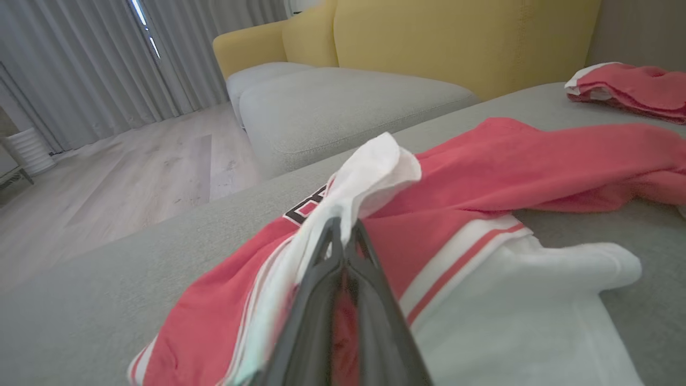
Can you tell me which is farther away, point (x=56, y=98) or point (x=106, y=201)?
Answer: Point (x=56, y=98)
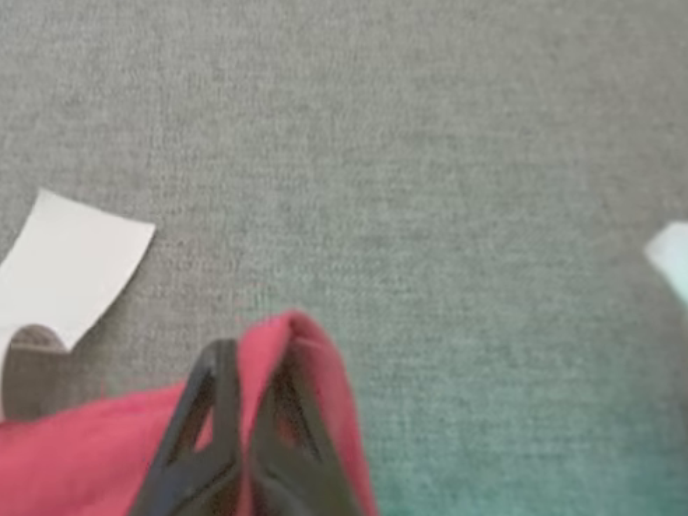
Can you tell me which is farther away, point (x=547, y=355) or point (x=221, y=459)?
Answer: Point (x=547, y=355)
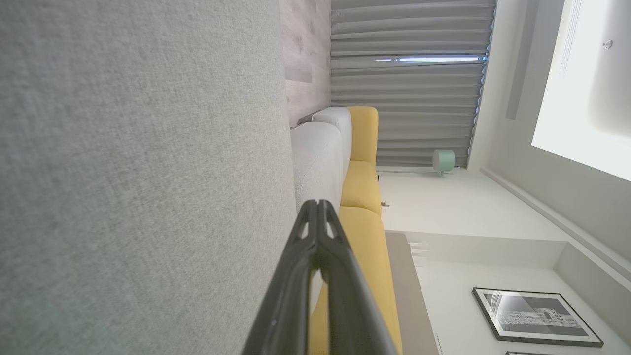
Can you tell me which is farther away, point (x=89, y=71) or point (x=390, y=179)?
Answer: Point (x=390, y=179)
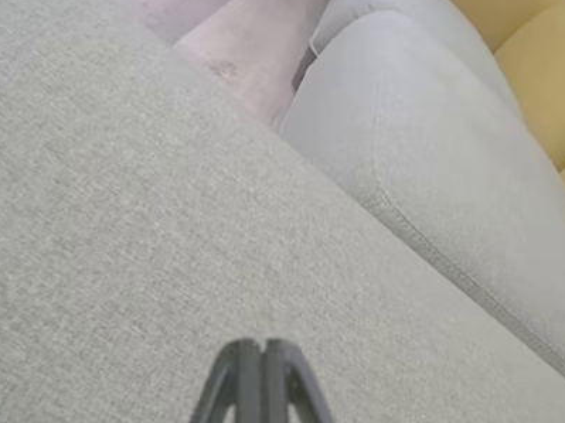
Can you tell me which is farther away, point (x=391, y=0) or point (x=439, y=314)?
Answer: Point (x=391, y=0)
